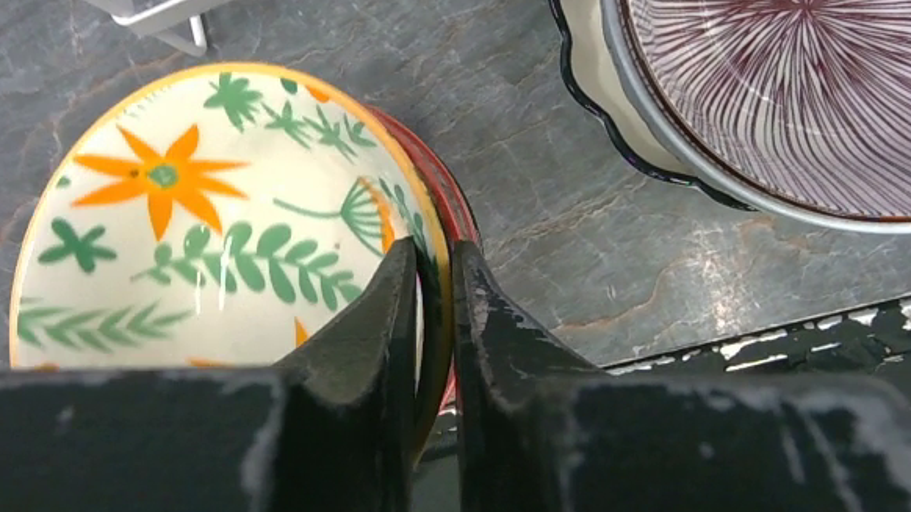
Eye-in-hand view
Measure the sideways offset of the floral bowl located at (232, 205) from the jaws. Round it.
Left: 0.06 meters
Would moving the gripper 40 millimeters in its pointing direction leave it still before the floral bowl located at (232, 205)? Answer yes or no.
No
